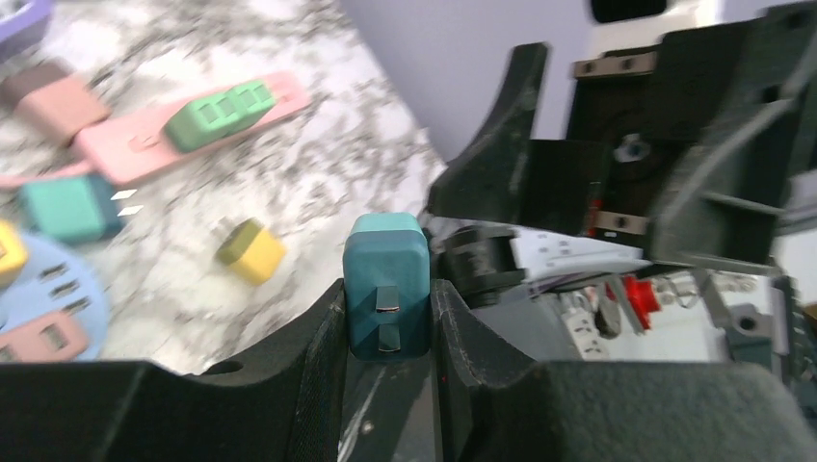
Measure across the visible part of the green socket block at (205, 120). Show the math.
Actual size ~ 5.7 cm
Edge pixels: (169, 137), (238, 105)
Apparent size = sqrt((238 - 169)**2 + (137 - 105)**2) = 76 px
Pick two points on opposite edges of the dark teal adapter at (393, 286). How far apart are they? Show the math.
Actual size ~ 2.6 cm
Edge pixels: (345, 288), (429, 285)
Apparent size = sqrt((429 - 345)**2 + (288 - 285)**2) = 84 px
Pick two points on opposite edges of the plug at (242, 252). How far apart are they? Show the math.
Actual size ~ 4.5 cm
Edge pixels: (231, 269), (262, 226)
Apparent size = sqrt((262 - 231)**2 + (269 - 226)**2) = 53 px
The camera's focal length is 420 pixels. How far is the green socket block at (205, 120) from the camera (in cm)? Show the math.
Distance = focal length * actual size / apparent size = 420 * 5.7 / 76 = 31.5 cm
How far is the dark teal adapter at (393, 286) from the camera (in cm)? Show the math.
Distance = focal length * actual size / apparent size = 420 * 2.6 / 84 = 13.0 cm
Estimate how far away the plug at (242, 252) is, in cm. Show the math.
Distance = focal length * actual size / apparent size = 420 * 4.5 / 53 = 35.7 cm
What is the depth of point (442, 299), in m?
0.119
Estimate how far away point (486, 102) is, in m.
0.684
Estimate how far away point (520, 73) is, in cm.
22.2
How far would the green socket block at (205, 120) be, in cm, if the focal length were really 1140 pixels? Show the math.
Distance = focal length * actual size / apparent size = 1140 * 5.7 / 76 = 85.5 cm
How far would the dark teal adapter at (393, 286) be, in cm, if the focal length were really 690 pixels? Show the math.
Distance = focal length * actual size / apparent size = 690 * 2.6 / 84 = 21.4 cm
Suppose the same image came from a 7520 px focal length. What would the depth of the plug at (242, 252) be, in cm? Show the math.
Distance = focal length * actual size / apparent size = 7520 * 4.5 / 53 = 638.5 cm
